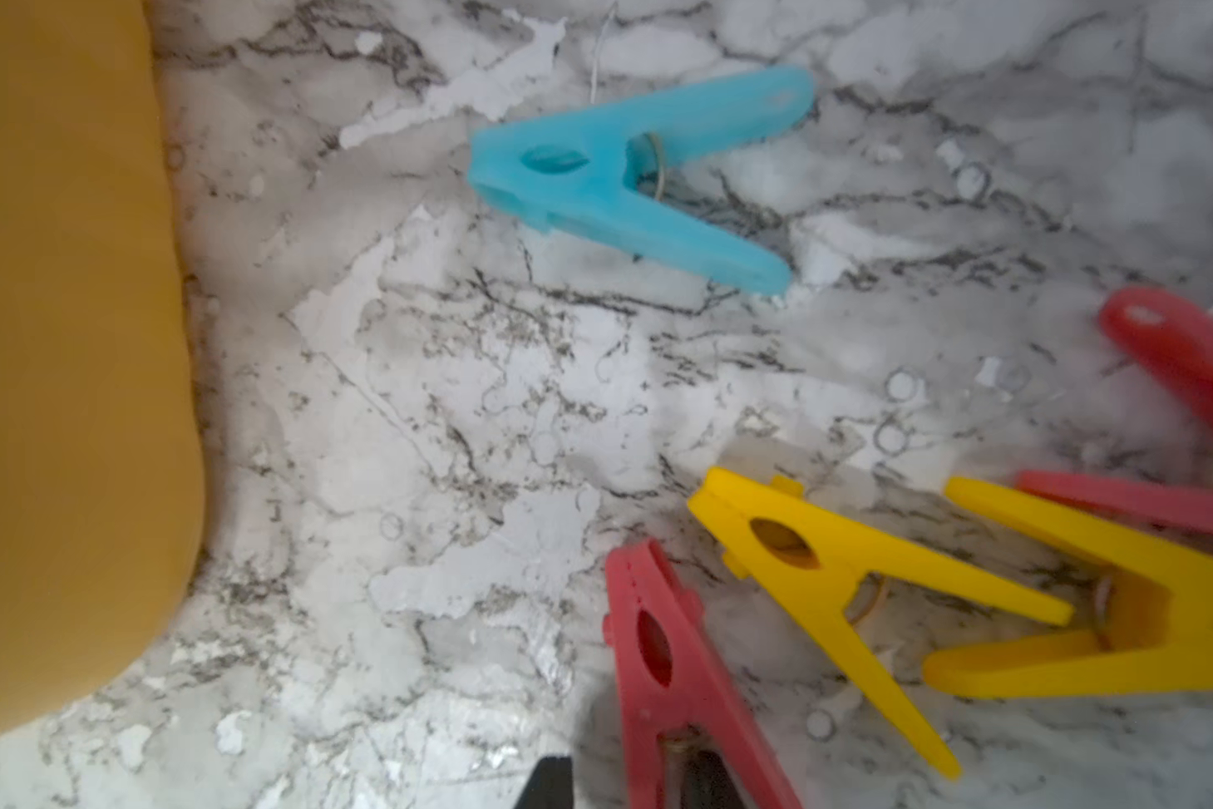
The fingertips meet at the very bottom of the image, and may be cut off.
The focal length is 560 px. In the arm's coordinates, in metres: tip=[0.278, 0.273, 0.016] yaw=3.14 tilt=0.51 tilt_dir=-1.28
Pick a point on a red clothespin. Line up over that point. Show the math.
Red clothespin: pixel (677, 691)
Spot straight below the gripper: (630, 793)
Offset right in the picture ≈ 0.008 m
Offset up in the picture ≈ 0.018 m
Picture right, in the arm's axes = (cos(yaw), sin(yaw)) = (cos(3.14), sin(3.14)) = (-1.000, 0.002)
Picture up, in the arm's axes = (-sin(yaw), cos(yaw)) = (-0.002, -1.000)
Move = offset right × picture right + offset up × picture up = 0.008 × (-1.000, 0.002) + 0.018 × (-0.002, -1.000) = (-0.008, -0.018) m
Goal = tip + move = (0.278, 0.273) + (-0.008, -0.018) = (0.270, 0.255) m
Length of the move = √((-0.008)² + (-0.018)²) = 0.01970 m
Lined up before moving (within 0.02 m)? 0.01970 < 0.02, so yes
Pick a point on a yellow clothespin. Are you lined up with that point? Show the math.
Yellow clothespin: pixel (810, 553)
Spot straight below the gripper: (630, 793)
Offset right in the picture ≈ 0.029 m
Offset up in the picture ≈ 0.038 m
Picture right, in the arm's axes = (cos(yaw), sin(yaw)) = (cos(3.14), sin(3.14)) = (-1.000, 0.002)
Picture up, in the arm's axes = (-sin(yaw), cos(yaw)) = (-0.002, -1.000)
Move = offset right × picture right + offset up × picture up = 0.029 × (-1.000, 0.002) + 0.038 × (-0.002, -1.000) = (-0.029, -0.038) m
Goal = tip + move = (0.278, 0.273) + (-0.029, -0.038) = (0.249, 0.235) m
Length of the move = √((-0.029)² + (-0.038)²) = 0.048 m
Lined up (within 0.02 m)? 0.048 ≥ 0.02, so no
